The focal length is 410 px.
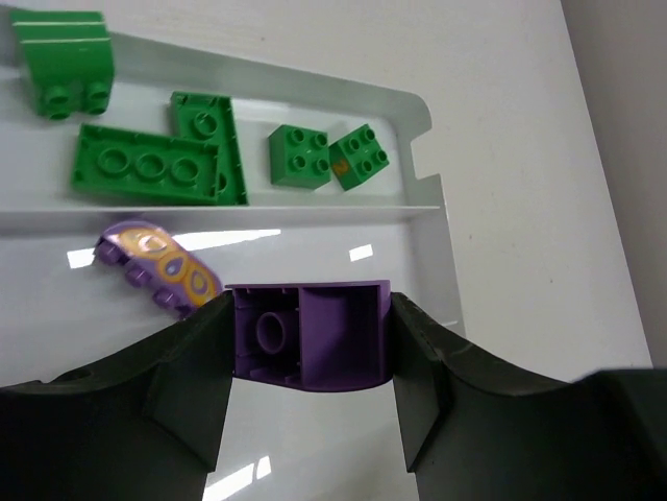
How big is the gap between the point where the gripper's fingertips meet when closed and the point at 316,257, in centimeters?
11.3

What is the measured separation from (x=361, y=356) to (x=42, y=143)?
0.579ft

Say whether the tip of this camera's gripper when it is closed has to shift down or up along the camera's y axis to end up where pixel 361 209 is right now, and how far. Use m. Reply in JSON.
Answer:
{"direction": "up", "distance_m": 0.045}

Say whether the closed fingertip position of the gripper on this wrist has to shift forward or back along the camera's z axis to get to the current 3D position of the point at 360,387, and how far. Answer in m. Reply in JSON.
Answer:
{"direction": "back", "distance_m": 0.029}

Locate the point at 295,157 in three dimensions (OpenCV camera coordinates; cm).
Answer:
(-2.3, -5.7, 23.4)

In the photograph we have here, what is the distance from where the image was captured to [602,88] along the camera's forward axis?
0.523 meters

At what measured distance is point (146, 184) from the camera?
0.196 m

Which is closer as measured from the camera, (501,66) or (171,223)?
(171,223)

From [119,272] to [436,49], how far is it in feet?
1.042

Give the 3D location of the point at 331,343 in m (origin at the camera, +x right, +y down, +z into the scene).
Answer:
(-0.001, 0.027, 0.125)

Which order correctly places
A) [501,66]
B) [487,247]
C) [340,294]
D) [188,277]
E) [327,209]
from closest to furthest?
1. [340,294]
2. [188,277]
3. [327,209]
4. [487,247]
5. [501,66]

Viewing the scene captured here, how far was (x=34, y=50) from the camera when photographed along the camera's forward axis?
0.502ft

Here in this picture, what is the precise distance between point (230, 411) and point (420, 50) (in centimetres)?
31.8

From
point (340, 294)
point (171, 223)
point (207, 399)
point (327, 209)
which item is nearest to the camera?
point (207, 399)

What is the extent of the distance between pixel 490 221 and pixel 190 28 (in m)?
0.280

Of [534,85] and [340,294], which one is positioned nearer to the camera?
[340,294]

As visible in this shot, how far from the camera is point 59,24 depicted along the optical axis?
0.509ft

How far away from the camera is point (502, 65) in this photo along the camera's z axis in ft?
1.364

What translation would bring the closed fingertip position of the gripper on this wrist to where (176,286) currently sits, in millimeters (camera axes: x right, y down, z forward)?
(-65, -3, 31)

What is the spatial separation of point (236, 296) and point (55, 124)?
136 millimetres

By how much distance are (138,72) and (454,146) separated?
0.253 m

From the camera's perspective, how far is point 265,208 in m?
0.212

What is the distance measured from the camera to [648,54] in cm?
48.1

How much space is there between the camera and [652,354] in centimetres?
52.7

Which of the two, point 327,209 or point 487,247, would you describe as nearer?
point 327,209

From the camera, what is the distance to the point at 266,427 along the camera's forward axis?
0.228 metres

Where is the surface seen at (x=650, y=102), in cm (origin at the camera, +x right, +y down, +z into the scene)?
(38.1, -18.5, 48.7)
